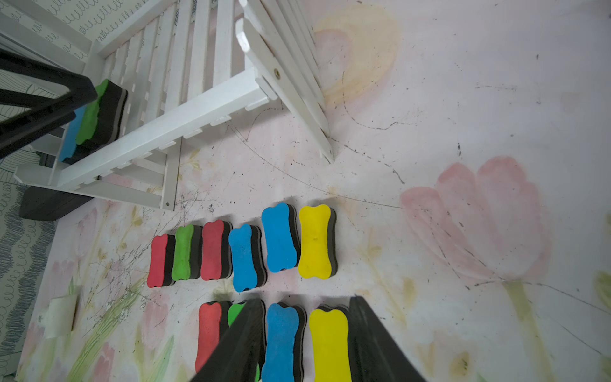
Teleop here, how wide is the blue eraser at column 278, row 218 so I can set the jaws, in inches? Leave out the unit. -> 1.5
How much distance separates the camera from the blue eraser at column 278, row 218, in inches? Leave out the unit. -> 10.0
